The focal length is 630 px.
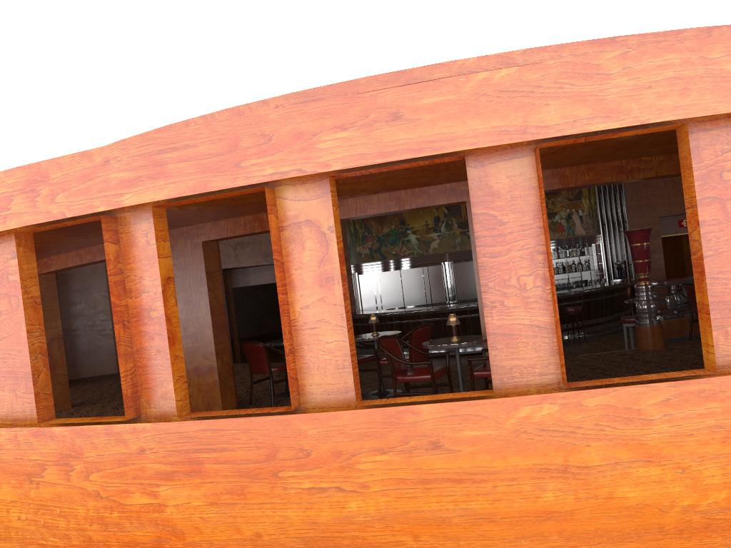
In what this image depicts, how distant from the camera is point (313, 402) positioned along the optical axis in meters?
4.15

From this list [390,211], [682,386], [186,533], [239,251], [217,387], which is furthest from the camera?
[239,251]

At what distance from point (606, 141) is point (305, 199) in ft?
8.40

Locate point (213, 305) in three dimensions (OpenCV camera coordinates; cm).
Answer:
(-175, 26, 732)

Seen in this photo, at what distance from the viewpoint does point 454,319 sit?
233 inches

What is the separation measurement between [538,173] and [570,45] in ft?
10.5

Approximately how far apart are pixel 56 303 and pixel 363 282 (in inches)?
313

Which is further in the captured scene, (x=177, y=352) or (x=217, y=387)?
(x=217, y=387)

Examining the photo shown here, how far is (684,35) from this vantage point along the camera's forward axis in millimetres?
6311

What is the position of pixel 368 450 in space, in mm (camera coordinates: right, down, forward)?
(20, 1023, 3857)

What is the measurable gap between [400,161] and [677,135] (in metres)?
1.65

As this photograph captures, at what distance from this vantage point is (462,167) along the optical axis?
5463mm

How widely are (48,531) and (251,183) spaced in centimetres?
300

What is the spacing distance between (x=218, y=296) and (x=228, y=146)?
365cm

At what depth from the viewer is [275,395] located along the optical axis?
844cm

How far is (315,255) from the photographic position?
412 cm

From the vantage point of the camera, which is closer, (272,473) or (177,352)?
(272,473)

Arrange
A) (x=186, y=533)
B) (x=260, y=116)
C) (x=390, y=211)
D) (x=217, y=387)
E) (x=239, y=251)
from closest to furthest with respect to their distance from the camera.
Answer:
(x=260, y=116), (x=186, y=533), (x=390, y=211), (x=217, y=387), (x=239, y=251)

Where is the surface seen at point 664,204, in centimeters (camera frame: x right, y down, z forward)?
(728, -191, 1542)

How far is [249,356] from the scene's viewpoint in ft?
25.8

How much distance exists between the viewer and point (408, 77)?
21.4ft

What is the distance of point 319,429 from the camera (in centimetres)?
392

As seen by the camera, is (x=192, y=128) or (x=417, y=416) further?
(x=192, y=128)
